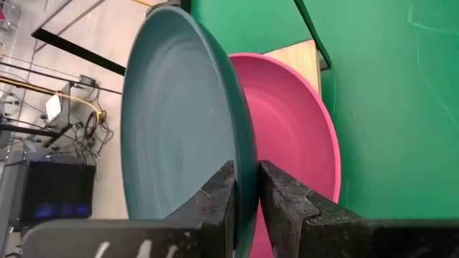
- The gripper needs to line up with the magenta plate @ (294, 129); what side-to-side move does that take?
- Right 35 millimetres.
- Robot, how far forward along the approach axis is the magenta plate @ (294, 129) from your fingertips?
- ~63 millimetres.
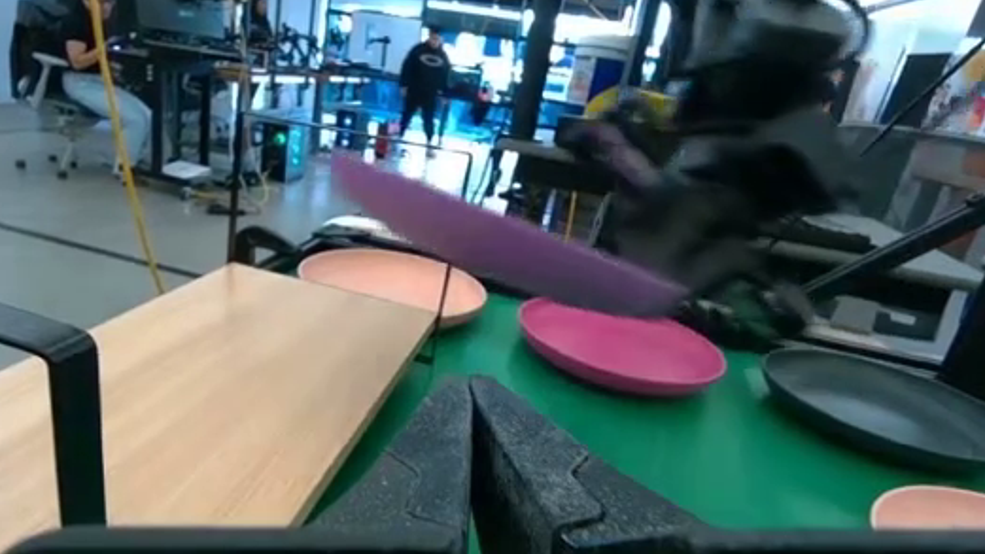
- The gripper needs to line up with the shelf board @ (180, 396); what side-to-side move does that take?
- Left 139 millimetres.
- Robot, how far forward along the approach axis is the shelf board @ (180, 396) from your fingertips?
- ~205 millimetres.
